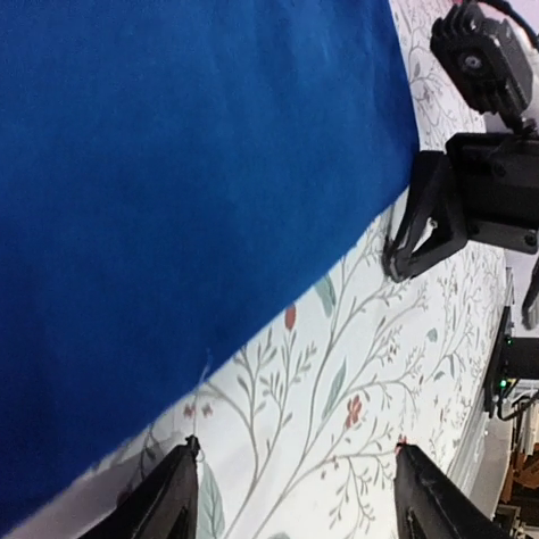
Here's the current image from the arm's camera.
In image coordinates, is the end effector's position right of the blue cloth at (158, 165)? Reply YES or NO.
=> YES.
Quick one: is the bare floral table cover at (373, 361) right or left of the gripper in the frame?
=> Right.
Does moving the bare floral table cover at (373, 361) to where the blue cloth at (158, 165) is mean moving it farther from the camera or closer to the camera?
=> Closer.
